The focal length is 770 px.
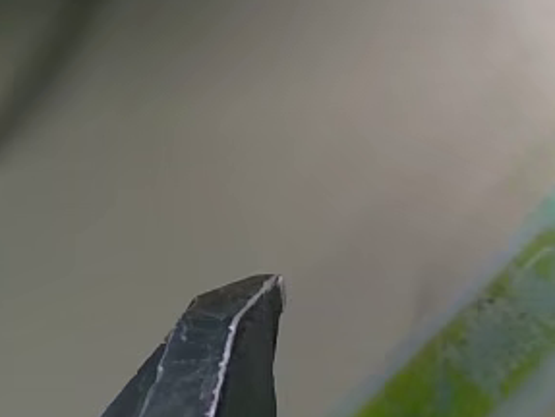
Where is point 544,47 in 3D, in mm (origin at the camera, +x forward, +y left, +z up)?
(150, -54, 33)

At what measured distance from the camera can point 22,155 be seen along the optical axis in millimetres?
178

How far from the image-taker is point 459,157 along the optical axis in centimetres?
14.5

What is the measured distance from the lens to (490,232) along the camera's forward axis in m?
0.136

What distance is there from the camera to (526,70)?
150 mm

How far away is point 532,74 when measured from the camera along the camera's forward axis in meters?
0.149

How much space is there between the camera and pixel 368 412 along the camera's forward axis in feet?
0.408

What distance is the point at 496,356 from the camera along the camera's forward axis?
0.121m

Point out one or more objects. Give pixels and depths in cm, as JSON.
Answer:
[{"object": "highlighter", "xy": [538, 325], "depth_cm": 12.1}]

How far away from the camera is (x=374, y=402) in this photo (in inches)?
4.93

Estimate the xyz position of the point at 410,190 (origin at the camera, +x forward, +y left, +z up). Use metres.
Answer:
(0.145, -0.026, 0.004)

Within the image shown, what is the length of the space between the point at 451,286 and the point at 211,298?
6.2cm
